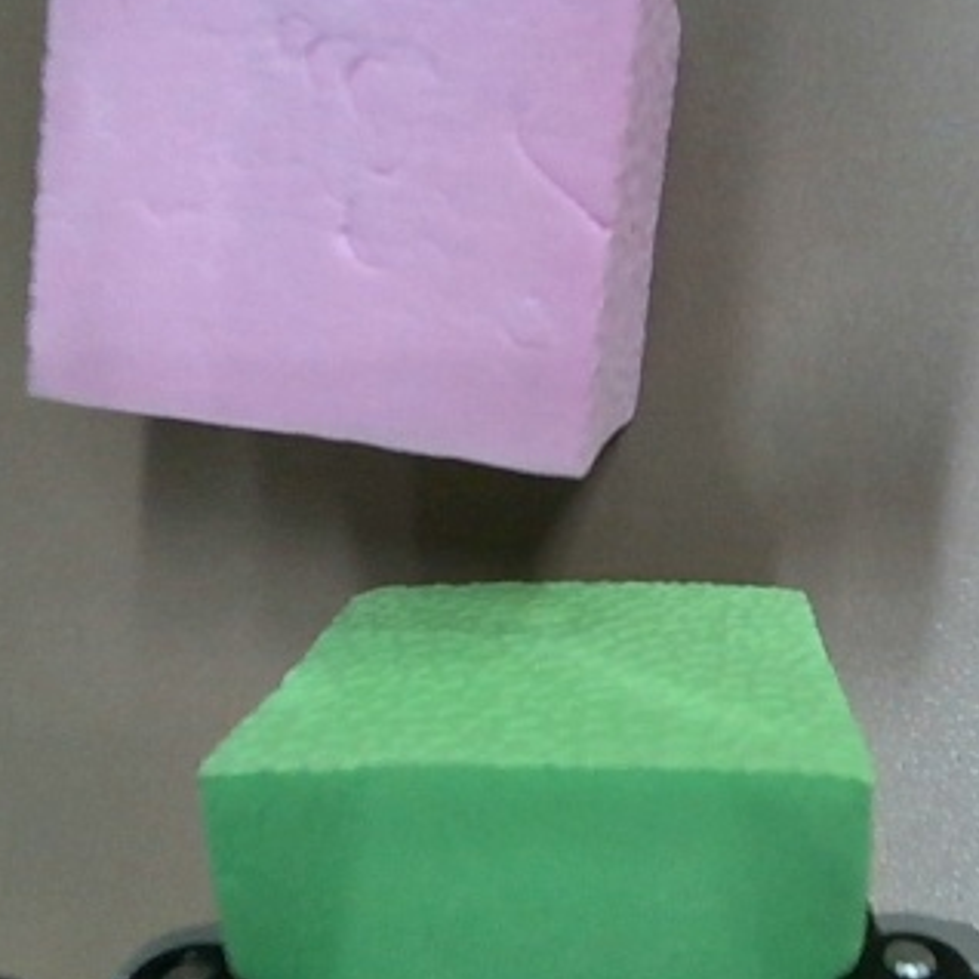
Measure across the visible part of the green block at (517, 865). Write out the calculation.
Physical size: about 5.8 cm
Edge pixels: (213, 865), (866, 865)
Apparent size = 866 - 213 = 653 px
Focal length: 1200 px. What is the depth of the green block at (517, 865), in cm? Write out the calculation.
Distance from the camera = focal length * physical size / apparent size = 1200 * 5.8 / 653 = 10.7 cm
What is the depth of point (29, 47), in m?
0.186
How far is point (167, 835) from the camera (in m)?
0.197
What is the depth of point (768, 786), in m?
0.103
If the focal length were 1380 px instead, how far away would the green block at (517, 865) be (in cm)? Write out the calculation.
Distance from the camera = focal length * physical size / apparent size = 1380 * 5.8 / 653 = 12.3 cm
